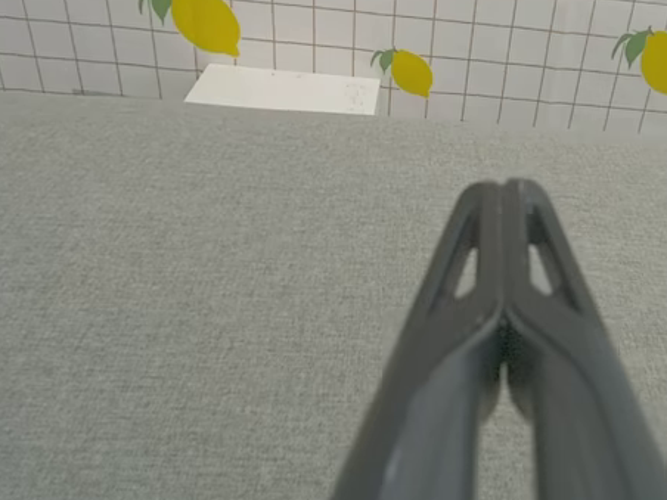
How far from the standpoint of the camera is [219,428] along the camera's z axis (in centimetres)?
24.3

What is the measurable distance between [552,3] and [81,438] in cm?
75.5

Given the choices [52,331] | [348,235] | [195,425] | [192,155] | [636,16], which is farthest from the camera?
[636,16]

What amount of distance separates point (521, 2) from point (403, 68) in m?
0.173

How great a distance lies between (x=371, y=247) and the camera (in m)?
0.309

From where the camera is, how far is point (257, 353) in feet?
0.871

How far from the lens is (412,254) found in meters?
0.306

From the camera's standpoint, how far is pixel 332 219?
327mm

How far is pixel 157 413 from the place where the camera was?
24.8cm

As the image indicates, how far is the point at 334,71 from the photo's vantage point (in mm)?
917

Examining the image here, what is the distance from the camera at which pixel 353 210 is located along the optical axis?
331 mm

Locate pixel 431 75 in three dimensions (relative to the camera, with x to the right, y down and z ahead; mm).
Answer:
(124, -225, 900)

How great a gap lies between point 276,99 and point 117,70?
0.226m

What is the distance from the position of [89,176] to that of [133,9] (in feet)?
2.012

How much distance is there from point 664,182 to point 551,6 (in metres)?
0.540

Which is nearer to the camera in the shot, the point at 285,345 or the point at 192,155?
the point at 285,345

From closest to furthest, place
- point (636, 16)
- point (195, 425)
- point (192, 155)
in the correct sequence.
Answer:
1. point (195, 425)
2. point (192, 155)
3. point (636, 16)

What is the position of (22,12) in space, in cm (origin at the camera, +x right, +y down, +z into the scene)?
(-37.6, -29.3, 92.3)

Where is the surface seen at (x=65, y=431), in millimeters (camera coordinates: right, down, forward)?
(-80, 54, 245)

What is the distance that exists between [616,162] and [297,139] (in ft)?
0.574

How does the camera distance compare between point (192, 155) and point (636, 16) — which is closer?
point (192, 155)

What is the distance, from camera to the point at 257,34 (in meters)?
0.899

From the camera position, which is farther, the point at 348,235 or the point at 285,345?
the point at 348,235
